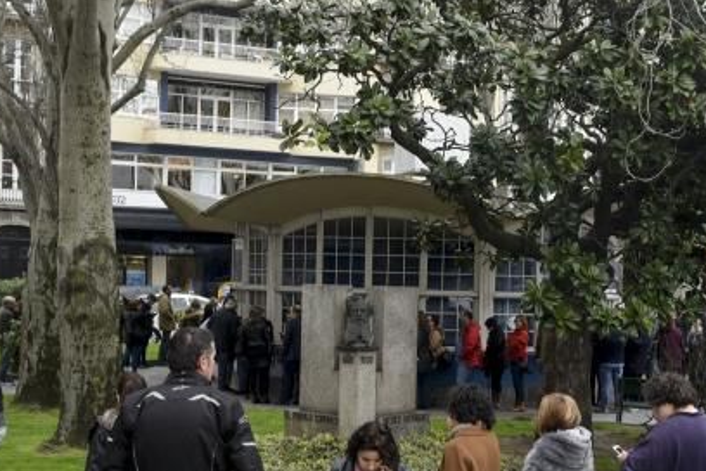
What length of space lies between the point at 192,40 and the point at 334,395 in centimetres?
3715

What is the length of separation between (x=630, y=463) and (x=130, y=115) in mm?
44970

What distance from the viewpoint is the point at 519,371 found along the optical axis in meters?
18.0

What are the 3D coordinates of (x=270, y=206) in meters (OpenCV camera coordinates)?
(-1.19, -0.41, 18.04)

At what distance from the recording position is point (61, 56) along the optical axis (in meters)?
14.2

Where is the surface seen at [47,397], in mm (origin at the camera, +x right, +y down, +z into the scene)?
(-4203, 2272, 17122)

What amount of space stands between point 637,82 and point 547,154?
113 cm

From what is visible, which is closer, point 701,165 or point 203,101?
point 701,165

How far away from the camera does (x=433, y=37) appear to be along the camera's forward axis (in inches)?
412

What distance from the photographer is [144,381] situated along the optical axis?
6863 millimetres

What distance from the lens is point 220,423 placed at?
5413mm

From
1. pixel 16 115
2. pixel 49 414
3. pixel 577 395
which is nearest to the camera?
pixel 577 395

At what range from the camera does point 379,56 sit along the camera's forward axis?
34.5 ft

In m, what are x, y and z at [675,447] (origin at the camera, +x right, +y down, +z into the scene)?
(1.60, 1.05, 5.73)

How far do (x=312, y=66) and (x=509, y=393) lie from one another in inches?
388

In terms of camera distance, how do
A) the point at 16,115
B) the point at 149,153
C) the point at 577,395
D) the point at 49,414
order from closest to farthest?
the point at 577,395 < the point at 49,414 < the point at 16,115 < the point at 149,153

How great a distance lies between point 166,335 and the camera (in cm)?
2193

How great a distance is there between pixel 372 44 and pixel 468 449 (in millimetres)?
5652

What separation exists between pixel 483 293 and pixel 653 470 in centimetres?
1276

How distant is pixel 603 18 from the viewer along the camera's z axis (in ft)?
39.0

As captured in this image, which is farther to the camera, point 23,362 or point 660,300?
point 23,362

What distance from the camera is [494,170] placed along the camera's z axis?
1166 cm

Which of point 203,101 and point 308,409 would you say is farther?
point 203,101
